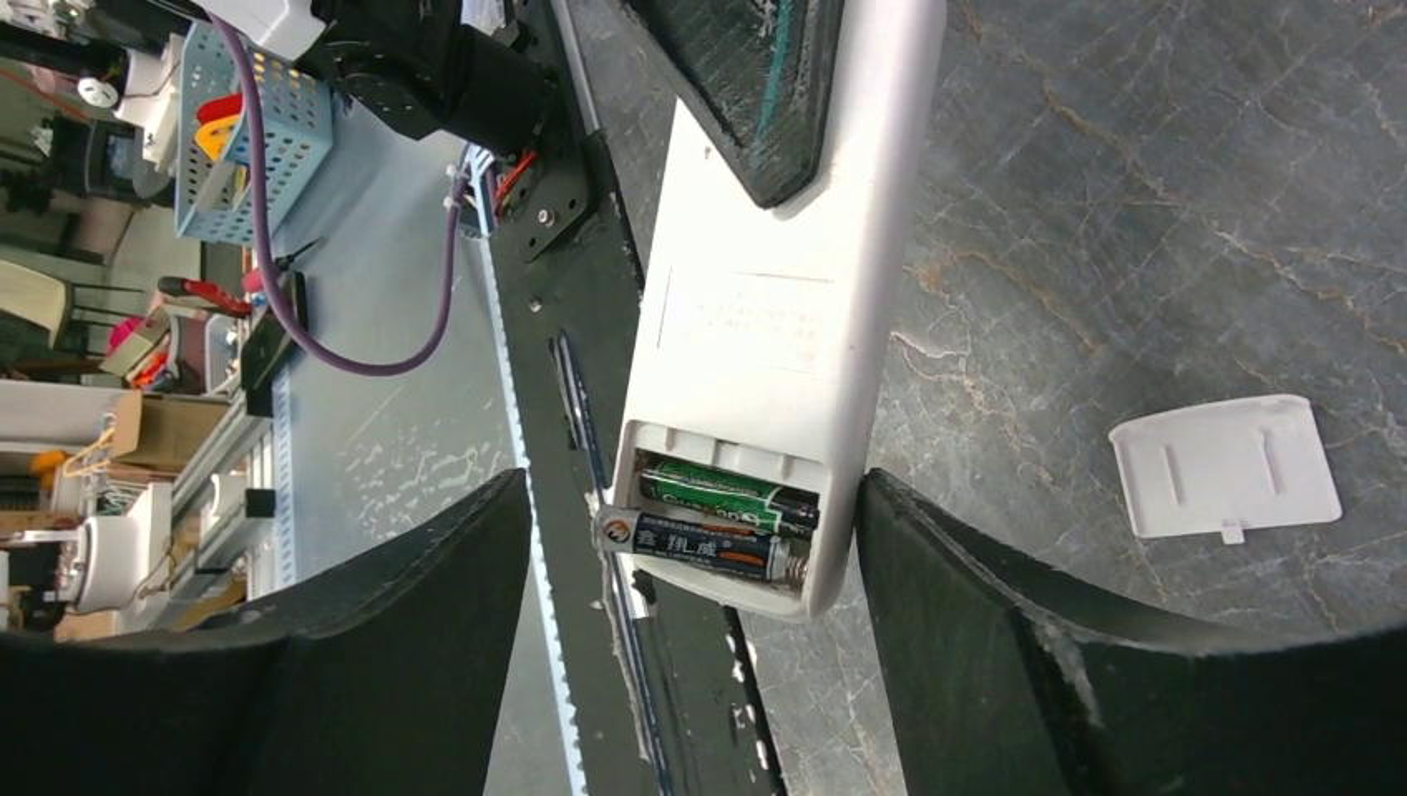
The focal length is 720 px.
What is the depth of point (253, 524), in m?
0.692
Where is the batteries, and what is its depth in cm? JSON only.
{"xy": [730, 495], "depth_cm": 15.0}
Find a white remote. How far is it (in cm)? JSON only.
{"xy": [764, 282], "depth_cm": 14.4}
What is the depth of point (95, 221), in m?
5.040
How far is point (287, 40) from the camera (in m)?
0.343
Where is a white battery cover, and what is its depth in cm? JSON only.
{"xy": [1225, 466], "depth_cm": 20.4}
